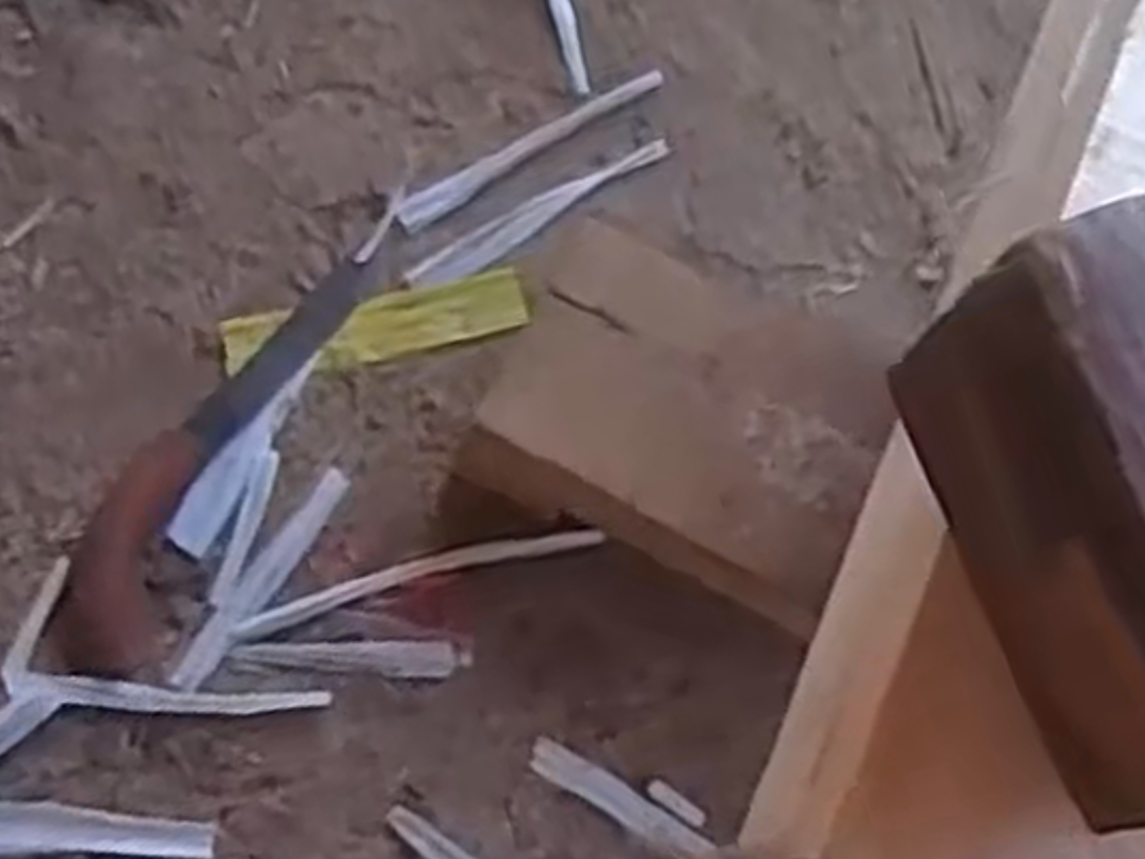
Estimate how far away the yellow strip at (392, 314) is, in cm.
84.5
